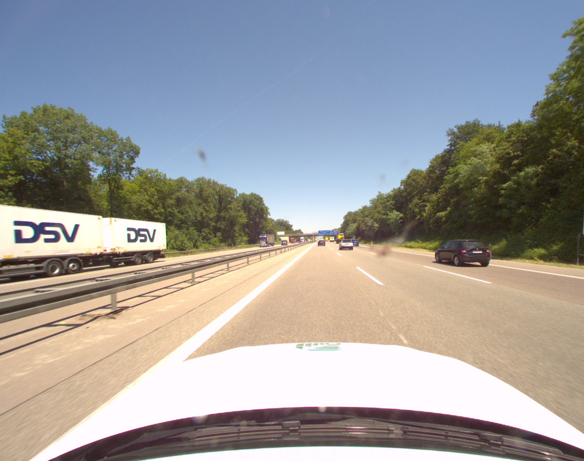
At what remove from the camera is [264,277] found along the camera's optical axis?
11682 millimetres

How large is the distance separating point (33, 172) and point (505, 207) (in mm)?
62829

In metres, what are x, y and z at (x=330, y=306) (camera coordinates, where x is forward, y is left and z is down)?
(6.23, -0.90, 1.71)

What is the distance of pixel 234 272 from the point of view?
1374 cm

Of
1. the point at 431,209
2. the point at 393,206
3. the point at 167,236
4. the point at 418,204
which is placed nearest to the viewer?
the point at 167,236

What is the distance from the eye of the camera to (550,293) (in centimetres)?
685

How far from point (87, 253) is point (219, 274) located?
526 inches

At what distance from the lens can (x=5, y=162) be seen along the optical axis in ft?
137

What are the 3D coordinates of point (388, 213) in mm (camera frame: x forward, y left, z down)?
(69837, -24984, -4194)

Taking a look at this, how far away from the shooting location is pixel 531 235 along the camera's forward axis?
20.6m

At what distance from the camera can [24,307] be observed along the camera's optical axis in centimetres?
439

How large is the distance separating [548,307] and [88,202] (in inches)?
2861

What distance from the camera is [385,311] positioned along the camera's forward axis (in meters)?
5.72

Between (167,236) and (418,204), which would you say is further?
(418,204)

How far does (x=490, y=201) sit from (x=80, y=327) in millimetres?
34764

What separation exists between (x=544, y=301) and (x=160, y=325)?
8.35 m

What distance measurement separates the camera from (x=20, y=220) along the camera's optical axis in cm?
1653

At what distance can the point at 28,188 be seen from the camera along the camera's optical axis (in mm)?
50530

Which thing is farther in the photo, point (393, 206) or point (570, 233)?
point (393, 206)

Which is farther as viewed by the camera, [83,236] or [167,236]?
[167,236]

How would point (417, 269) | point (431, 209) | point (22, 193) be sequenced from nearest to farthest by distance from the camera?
point (417, 269) → point (431, 209) → point (22, 193)

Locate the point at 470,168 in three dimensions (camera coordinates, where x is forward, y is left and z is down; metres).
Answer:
(29.20, -19.69, -6.74)

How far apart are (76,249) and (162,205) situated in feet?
201
